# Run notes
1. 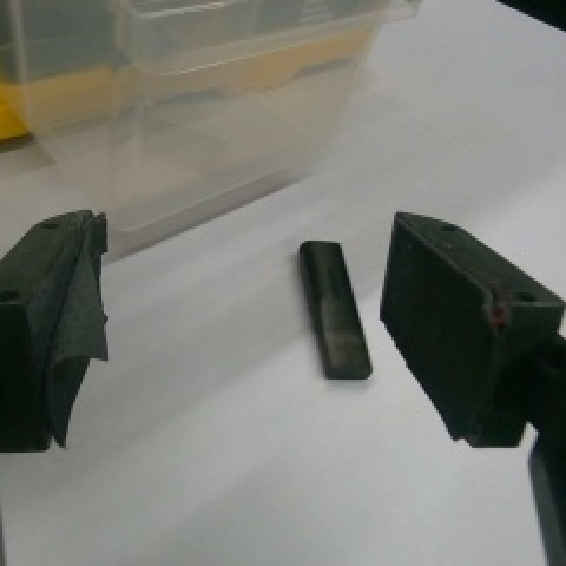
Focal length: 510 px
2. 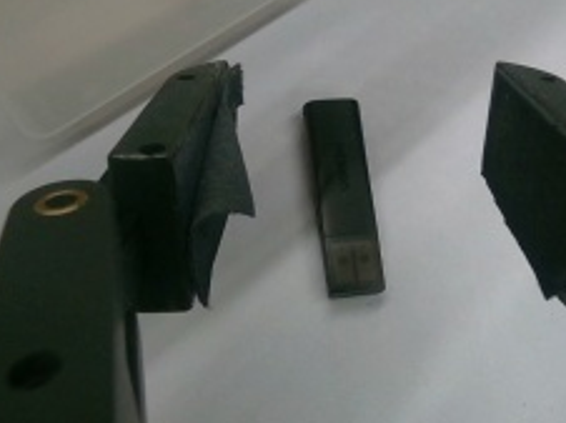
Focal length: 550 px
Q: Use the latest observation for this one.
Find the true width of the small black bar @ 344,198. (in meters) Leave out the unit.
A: 0.018
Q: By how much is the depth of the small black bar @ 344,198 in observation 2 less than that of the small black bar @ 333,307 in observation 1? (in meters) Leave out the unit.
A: 0.032
